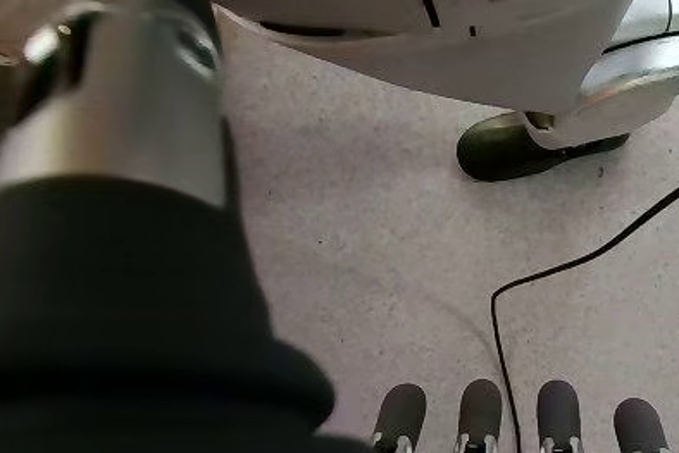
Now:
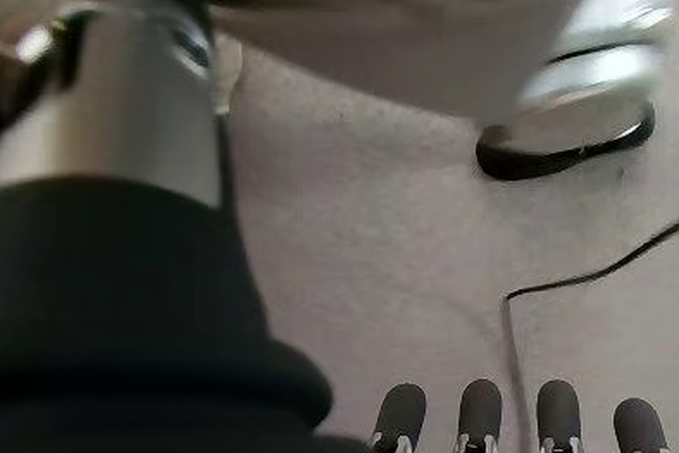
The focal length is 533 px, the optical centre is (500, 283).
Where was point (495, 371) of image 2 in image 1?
[484, 374]
